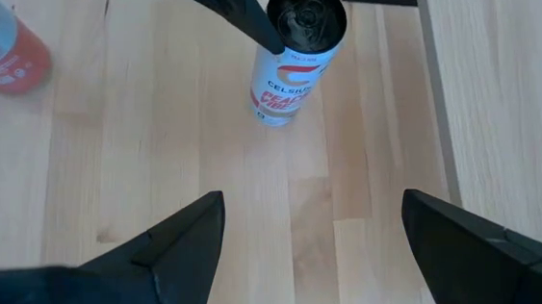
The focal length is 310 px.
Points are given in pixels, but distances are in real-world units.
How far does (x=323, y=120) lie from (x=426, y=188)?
14.6 centimetres

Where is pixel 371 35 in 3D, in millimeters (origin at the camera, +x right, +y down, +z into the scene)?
(128, -149, 396)

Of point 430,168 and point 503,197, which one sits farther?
point 430,168

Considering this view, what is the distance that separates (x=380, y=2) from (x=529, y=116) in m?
0.255

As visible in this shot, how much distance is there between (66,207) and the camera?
0.994 feet

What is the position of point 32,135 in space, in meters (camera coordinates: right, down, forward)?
(-0.232, -0.016, 0.313)

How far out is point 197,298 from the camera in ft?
0.275

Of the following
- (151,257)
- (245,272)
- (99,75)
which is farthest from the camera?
(99,75)

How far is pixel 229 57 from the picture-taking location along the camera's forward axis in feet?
1.184

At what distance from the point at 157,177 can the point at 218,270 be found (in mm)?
111

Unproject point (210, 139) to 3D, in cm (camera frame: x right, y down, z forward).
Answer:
(-6.4, -1.4, 33.7)

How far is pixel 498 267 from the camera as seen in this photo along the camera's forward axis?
63mm

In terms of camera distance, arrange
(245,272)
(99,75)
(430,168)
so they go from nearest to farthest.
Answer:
1. (245,272)
2. (99,75)
3. (430,168)

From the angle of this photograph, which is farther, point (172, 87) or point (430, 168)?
point (430, 168)

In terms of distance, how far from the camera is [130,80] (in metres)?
0.338

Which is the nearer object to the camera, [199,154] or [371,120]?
[199,154]

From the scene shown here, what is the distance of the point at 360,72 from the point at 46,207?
1.189 feet

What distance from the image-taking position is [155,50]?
35.0 cm

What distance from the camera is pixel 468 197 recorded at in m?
0.207

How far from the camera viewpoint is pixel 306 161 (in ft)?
1.139

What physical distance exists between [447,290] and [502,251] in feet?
0.072

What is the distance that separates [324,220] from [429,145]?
0.163 metres

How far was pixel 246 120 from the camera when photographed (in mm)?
347
